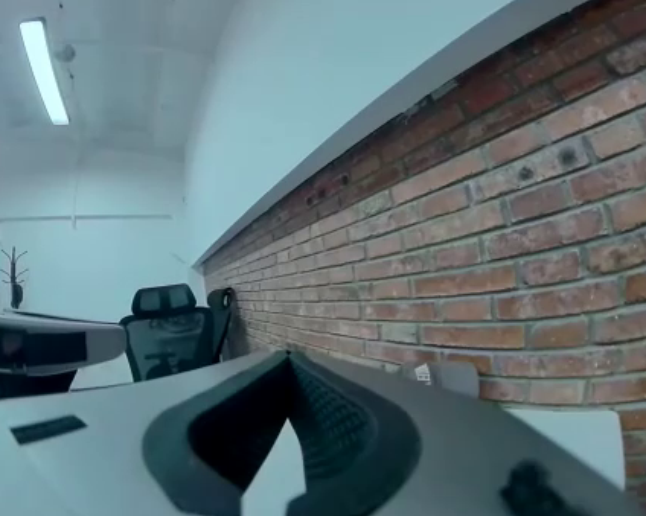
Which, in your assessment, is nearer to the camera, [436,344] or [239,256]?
[436,344]

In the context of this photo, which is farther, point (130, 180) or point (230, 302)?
point (130, 180)

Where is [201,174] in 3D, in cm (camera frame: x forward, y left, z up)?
(179.9, 107.6, 75.3)

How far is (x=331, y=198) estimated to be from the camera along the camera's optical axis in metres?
0.767

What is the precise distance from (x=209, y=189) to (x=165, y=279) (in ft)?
5.484

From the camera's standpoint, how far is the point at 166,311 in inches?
44.73

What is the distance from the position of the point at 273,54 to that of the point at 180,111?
2185 mm

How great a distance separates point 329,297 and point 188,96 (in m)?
2.634

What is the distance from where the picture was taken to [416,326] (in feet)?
1.833

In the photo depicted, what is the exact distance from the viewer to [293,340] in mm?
1017

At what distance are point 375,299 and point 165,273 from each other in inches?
110.82

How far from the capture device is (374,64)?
1.328 ft

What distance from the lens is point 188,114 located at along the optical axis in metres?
2.160

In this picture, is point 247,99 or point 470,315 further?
point 247,99

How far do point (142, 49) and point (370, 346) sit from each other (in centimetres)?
273.1

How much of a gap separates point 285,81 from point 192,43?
1723mm

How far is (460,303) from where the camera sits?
18.65 inches

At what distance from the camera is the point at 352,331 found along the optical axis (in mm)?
732

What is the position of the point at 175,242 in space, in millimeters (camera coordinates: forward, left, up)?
(2642, 1923, 181)

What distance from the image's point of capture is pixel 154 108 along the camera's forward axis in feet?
6.191

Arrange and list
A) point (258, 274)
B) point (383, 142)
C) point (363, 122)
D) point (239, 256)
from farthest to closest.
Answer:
1. point (239, 256)
2. point (258, 274)
3. point (383, 142)
4. point (363, 122)

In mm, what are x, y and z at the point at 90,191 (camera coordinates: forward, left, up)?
(1972, 2928, 821)

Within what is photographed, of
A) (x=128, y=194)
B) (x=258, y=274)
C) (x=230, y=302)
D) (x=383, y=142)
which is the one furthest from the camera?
(x=128, y=194)
